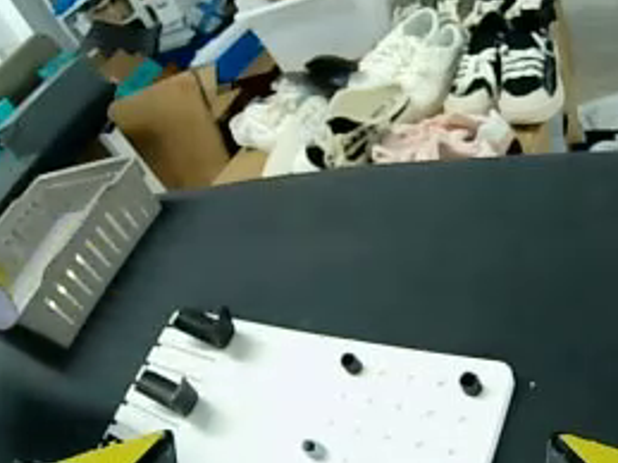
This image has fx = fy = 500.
(1) If you measured straight from point (342,20) to point (538,292) with a ruler, what would you get in centimeters? Leave out the unit.
Solution: 104.1
(2) In this picture, how far from the camera is point (351,51) in centimeters? Leave out the unit.
Solution: 124.1
(3) Is point (342,20) nearer than 200 cm to the camera or not?
Solution: Yes.
(4) What depth does the camera see point (89,113) at in centimeters? Leave out the unit.
Solution: 146.6
(5) which is deeper point (34,60) or point (514,266)
Solution: point (34,60)
(6) What distance is point (325,144) from the camera at in centimeters? Leave out the unit.
Solution: 87.2
(7) Depth reading at point (538,292) in centimeters? Leave out the unit.
Solution: 29.5
(8) I want to know how far point (351,51) is from point (34,60). Measure in centimeters. Leave out the unit.
Solution: 310.3
